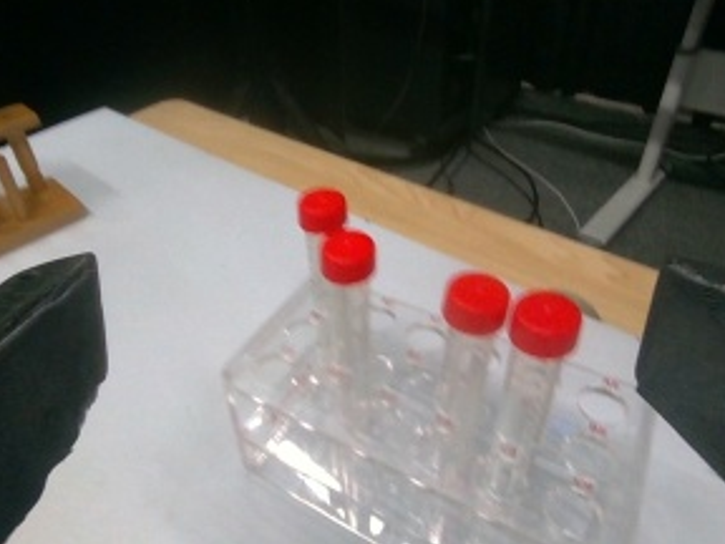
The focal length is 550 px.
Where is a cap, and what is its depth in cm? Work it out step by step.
Location: (477, 293)
Edges: (447, 295), (505, 311)
Span in pixels = √((505 - 447)² + (311 - 295)²) = 60 px
Real span ≈ 1.8 cm
Depth = focal length · real span / span in pixels = 550 · 1.8 / 60 = 16.5 cm
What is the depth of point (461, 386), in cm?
19.7
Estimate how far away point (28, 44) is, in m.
1.084
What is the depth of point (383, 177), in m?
0.527
